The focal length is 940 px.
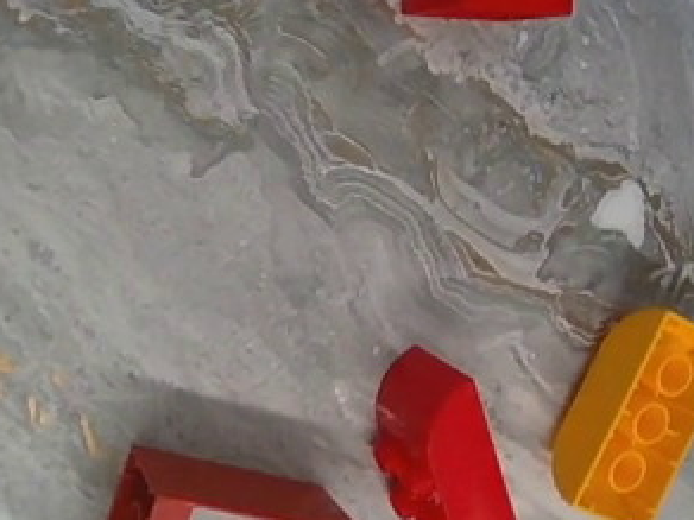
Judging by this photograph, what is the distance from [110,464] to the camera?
24.0cm

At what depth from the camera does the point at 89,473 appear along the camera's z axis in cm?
23.8

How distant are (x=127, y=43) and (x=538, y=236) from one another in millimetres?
132

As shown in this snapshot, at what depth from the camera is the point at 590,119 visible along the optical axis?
280mm

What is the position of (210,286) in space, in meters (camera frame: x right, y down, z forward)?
(-0.036, 0.007, 0.242)

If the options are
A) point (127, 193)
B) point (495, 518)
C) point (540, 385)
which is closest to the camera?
point (127, 193)

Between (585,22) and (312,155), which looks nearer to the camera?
(312,155)

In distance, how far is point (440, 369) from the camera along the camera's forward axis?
0.253 meters

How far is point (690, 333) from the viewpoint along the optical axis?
0.282 metres

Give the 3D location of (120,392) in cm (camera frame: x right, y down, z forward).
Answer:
(-5.9, 3.5, 23.8)

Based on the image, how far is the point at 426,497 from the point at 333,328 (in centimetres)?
5.2

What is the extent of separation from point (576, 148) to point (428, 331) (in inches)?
2.73

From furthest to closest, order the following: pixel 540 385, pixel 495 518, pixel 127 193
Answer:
pixel 540 385 → pixel 495 518 → pixel 127 193

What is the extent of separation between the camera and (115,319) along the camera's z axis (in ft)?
0.767

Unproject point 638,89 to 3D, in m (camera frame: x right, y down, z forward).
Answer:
(0.086, -0.051, 0.285)

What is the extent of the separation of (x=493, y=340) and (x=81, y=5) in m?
0.150

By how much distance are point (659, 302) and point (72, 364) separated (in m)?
0.184

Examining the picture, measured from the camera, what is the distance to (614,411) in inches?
10.93

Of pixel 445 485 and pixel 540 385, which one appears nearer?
pixel 445 485

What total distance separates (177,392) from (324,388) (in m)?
0.042

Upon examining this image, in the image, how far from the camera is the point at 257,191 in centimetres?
24.3

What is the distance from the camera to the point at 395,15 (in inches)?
9.79

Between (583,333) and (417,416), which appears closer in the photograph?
(417,416)
